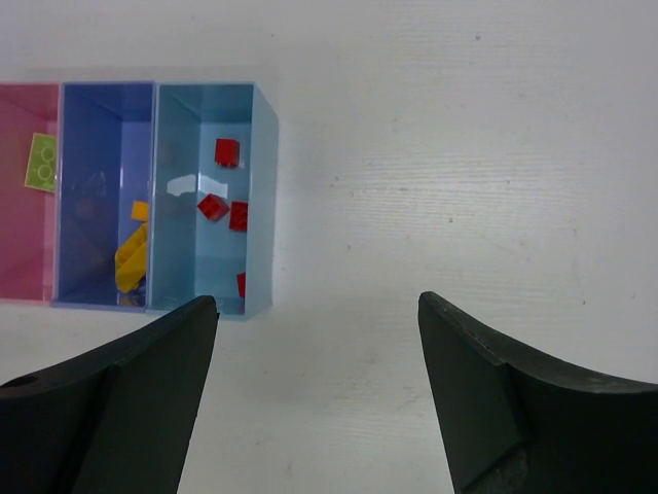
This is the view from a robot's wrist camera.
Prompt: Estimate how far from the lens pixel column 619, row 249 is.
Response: 32.3 centimeters.

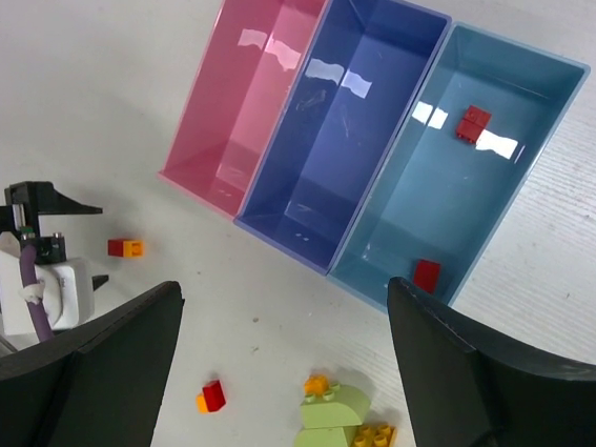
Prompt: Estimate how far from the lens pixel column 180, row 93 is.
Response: 38.3 centimeters.

